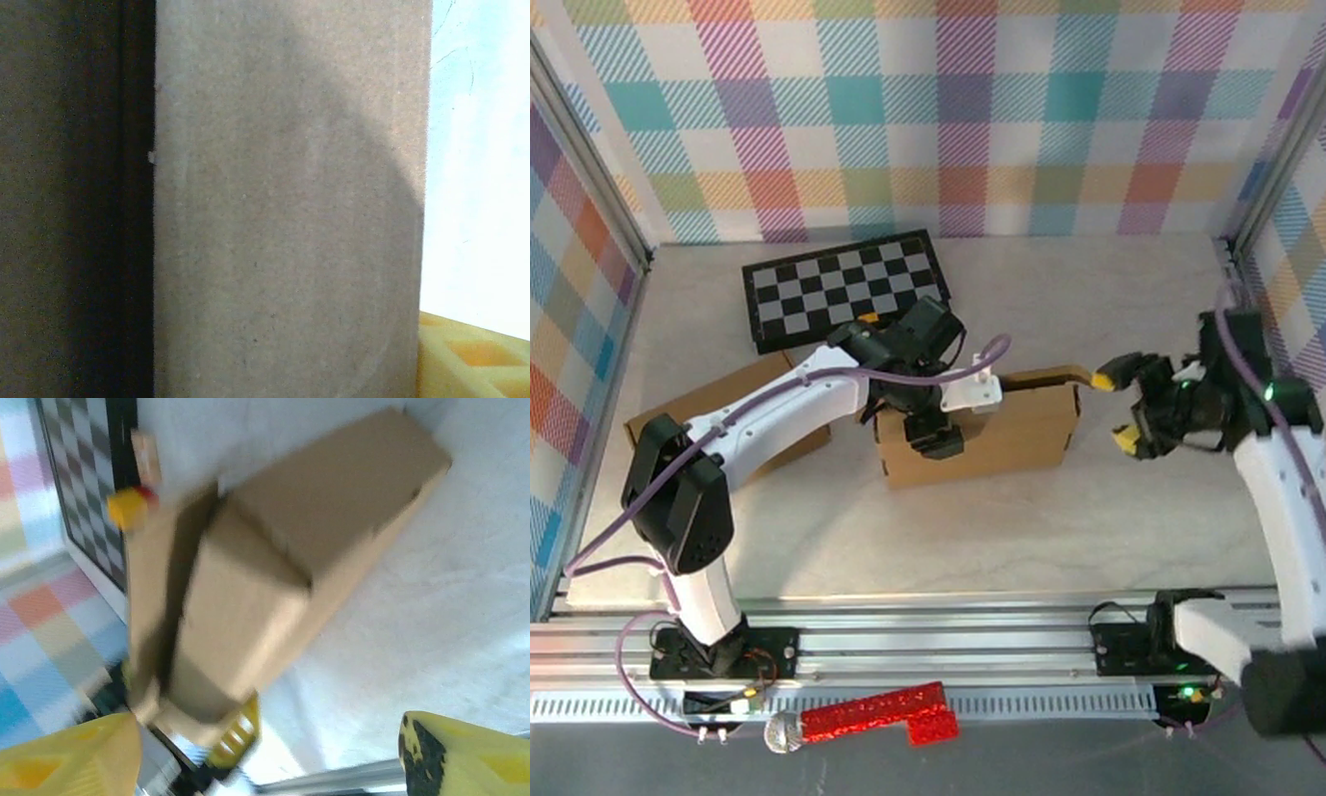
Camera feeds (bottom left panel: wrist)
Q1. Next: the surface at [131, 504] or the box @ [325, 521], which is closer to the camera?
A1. the box @ [325, 521]

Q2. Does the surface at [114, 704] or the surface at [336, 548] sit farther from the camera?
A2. the surface at [114, 704]

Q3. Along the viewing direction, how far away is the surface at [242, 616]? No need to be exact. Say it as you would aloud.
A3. seventeen centimetres

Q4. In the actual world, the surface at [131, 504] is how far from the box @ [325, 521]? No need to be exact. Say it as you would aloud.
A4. thirty-nine centimetres

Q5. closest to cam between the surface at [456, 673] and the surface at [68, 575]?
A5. the surface at [456, 673]

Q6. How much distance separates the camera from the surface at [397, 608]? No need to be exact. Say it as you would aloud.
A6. thirty-three centimetres

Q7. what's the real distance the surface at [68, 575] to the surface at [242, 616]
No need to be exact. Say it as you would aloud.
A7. ninety-one centimetres

